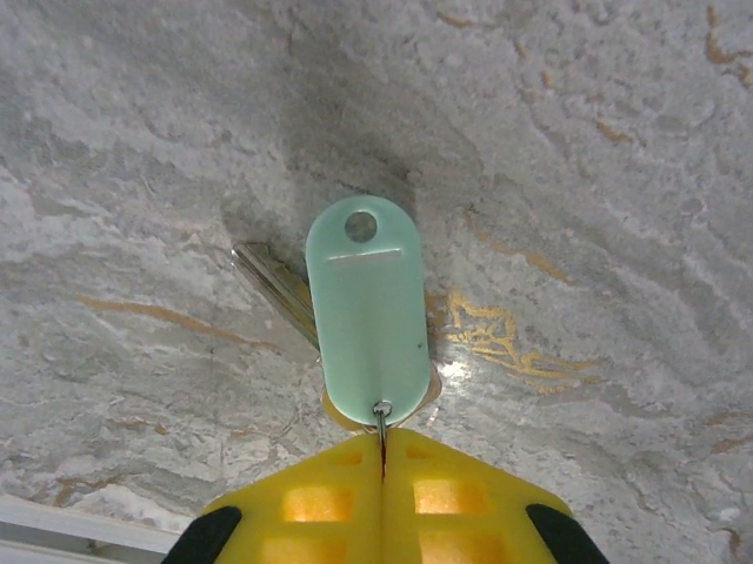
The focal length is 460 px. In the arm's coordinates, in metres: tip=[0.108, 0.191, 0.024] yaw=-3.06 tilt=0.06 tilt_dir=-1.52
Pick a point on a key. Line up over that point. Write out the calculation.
Key: pixel (365, 311)
Where the gripper would land: (382, 434)
Offset right in the image ≈ -0.003 m
Offset up in the image ≈ 0.028 m
Image right, in the arm's axes = (cos(yaw), sin(yaw)) = (cos(-3.06), sin(-3.06)) = (-0.997, -0.082)
Image up, in the arm's axes = (-sin(yaw), cos(yaw)) = (0.082, -0.997)
Move = offset right * image right + offset up * image up = -0.003 * (-0.997, -0.082) + 0.028 * (0.082, -0.997) = (0.005, -0.028) m
Goal = tip + move = (0.108, 0.191) + (0.005, -0.028) = (0.113, 0.163) m
Length of the move = sqrt(0.005^2 + (-0.028)^2) = 0.028 m
Lined up before moving (within 0.02 m)? 0.028 >= 0.02, so no
